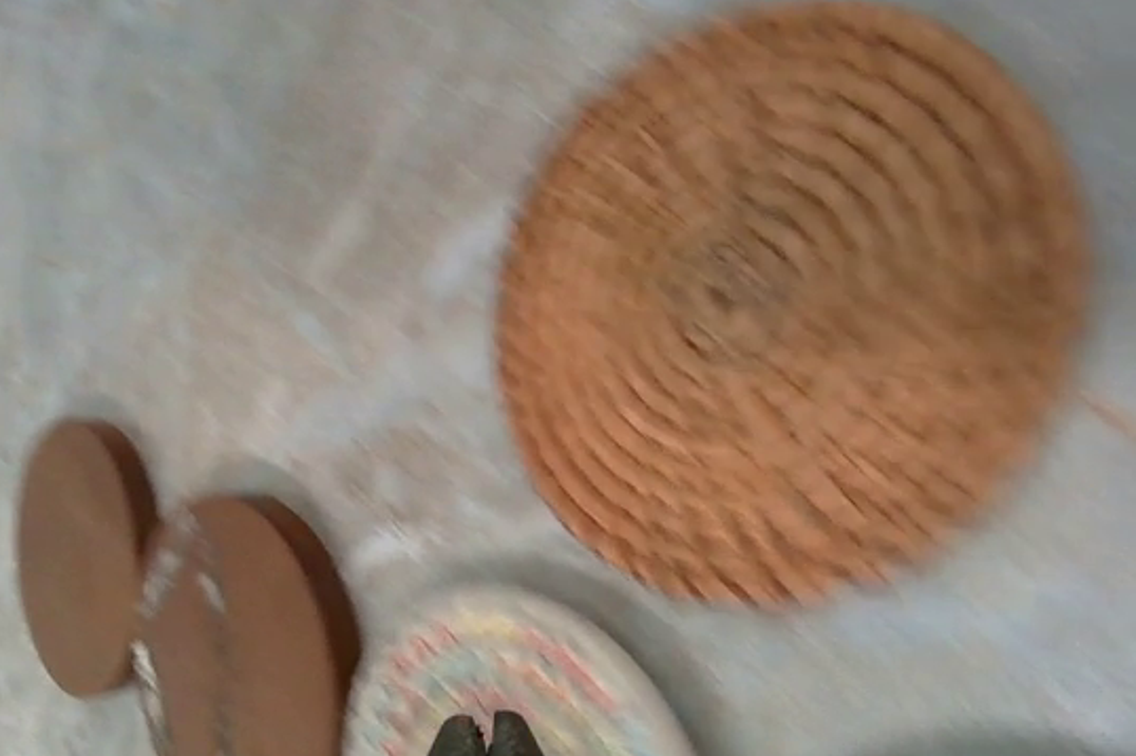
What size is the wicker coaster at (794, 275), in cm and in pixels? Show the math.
Physical span ≈ 10.4 cm
Edges: (617, 562), (963, 42)
Span in pixels = √((963 - 617)² + (562 - 42)²) = 625 px
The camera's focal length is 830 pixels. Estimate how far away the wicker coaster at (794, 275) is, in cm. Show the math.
Distance from the camera = focal length × physical span / span in pixels = 830 × 10.4 / 625 = 13.8 cm
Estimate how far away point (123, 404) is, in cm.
31.5
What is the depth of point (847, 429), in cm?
13.7
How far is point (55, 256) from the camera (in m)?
0.354
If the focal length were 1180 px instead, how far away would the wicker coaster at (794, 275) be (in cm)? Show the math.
Distance from the camera = focal length × physical span / span in pixels = 1180 × 10.4 / 625 = 19.6 cm
